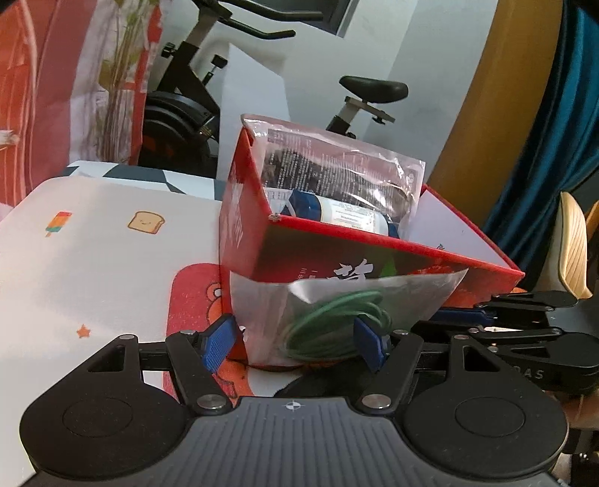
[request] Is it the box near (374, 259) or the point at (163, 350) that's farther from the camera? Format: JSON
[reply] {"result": "box near (374, 259)"}
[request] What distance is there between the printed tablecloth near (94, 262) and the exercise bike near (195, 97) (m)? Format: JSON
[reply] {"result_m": 0.739}
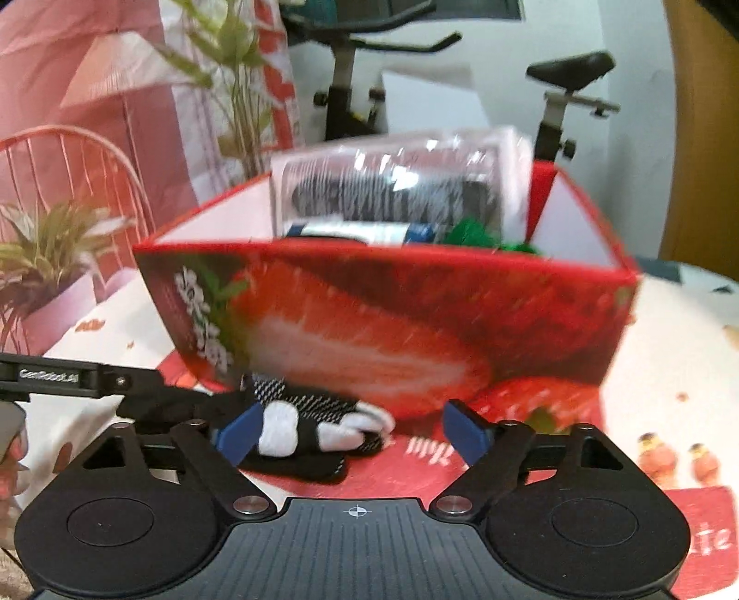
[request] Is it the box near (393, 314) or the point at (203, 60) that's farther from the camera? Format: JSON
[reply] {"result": "point at (203, 60)"}
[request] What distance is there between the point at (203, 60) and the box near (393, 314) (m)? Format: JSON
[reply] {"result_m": 0.691}
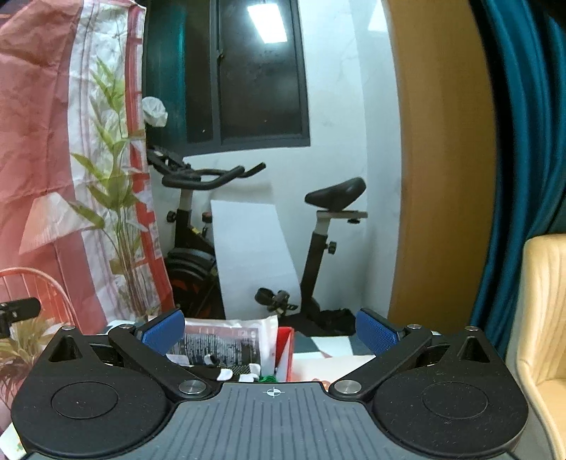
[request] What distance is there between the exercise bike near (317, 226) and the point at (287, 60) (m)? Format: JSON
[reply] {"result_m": 0.955}
